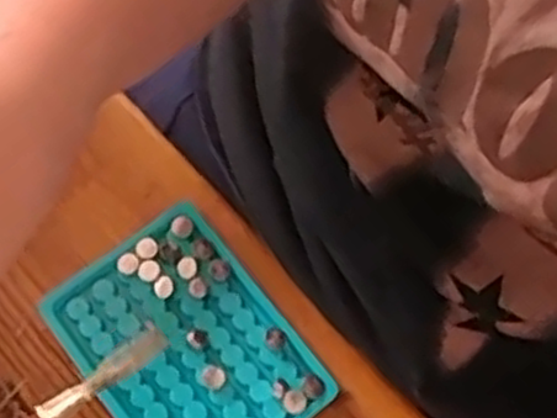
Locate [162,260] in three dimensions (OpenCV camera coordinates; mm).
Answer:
(-61, 27, 463)

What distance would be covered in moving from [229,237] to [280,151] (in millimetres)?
77

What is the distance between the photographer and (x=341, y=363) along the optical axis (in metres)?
0.461

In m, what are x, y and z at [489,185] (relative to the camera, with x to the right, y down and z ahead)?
(0.076, -0.008, 0.317)

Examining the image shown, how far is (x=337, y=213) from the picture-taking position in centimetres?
40.5

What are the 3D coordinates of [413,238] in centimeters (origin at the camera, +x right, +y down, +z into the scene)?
(5.9, 1.3, 38.2)

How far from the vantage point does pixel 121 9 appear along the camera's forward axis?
11.73 inches

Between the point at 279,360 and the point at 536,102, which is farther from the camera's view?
the point at 279,360

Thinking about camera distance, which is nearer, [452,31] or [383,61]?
[452,31]

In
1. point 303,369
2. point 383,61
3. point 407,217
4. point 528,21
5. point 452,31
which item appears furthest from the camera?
point 303,369

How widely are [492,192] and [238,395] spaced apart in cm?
18.2

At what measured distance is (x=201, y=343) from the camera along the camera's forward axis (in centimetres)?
44.6

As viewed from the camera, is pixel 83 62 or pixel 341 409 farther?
pixel 341 409

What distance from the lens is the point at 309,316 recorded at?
0.468m

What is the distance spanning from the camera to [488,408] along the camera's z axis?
38.5 cm

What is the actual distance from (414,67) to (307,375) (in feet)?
0.606

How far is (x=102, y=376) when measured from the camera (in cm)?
30.3

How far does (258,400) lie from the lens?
0.436 metres

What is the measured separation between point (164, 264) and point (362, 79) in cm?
15.2

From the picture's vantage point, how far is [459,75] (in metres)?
0.291

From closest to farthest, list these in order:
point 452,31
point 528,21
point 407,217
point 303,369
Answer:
point 528,21
point 452,31
point 407,217
point 303,369

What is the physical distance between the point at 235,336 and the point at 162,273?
0.164 ft

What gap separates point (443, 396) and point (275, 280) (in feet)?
0.402
